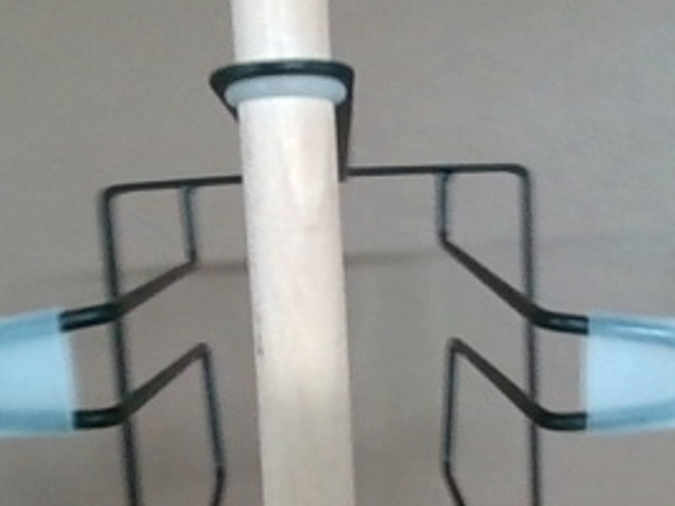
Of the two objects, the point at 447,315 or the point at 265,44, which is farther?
the point at 447,315

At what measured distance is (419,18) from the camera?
45.7 cm

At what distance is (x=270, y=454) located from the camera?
13.6 cm

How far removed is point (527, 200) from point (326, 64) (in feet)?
1.06

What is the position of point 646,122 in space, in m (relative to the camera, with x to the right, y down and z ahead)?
(0.141, -0.059, 0.452)

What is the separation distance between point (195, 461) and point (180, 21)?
0.653ft

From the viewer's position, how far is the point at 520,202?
17.78 inches

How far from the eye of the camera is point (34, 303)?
0.45 meters

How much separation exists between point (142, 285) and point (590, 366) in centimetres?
31.5

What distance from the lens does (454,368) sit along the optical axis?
0.44 metres

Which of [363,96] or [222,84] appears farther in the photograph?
[363,96]

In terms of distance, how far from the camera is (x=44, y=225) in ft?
1.50

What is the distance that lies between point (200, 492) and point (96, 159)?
0.519 feet

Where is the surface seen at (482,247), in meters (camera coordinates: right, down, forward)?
(0.067, -0.002, 0.450)

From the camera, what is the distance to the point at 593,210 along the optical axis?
1.477 feet

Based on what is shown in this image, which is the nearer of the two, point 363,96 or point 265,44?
point 265,44

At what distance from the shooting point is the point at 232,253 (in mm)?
453

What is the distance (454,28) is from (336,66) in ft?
1.09

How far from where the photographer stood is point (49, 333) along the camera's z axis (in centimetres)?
15.9

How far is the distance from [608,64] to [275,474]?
36.4 cm

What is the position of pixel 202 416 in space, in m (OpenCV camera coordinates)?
(-0.062, 0.076, 0.448)
